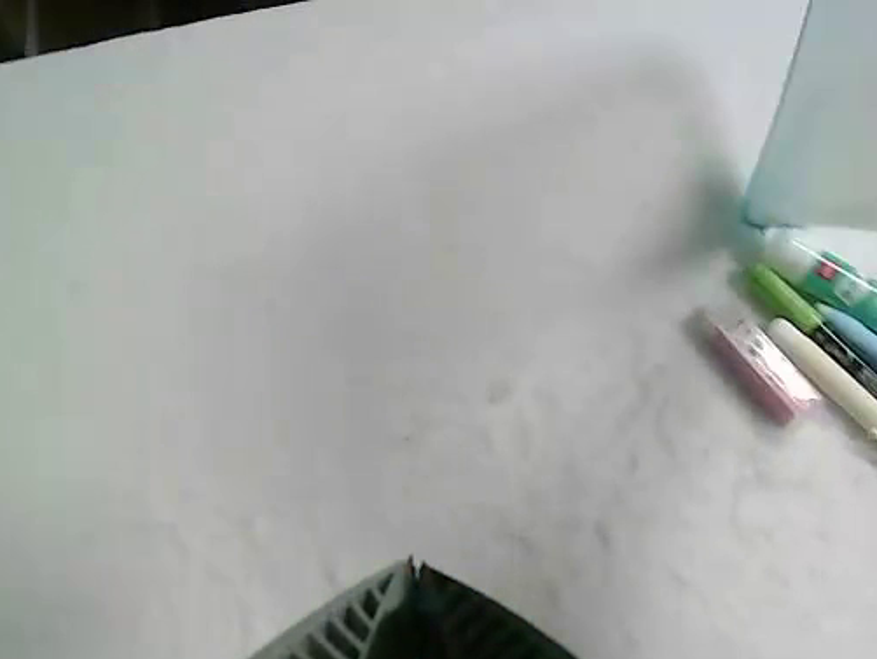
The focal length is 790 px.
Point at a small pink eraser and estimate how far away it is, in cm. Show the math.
Location: (766, 371)
Edges: (711, 311), (801, 411)
Size in pixels = sqrt((801 - 711)^2 + (411 - 311)^2) = 135 px
Physical size: about 6.0 cm
Depth = focal length * physical size / size in pixels = 790 * 6.0 / 135 = 35.1 cm
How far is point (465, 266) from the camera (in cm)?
37.8
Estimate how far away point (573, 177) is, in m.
0.393
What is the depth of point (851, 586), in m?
0.320
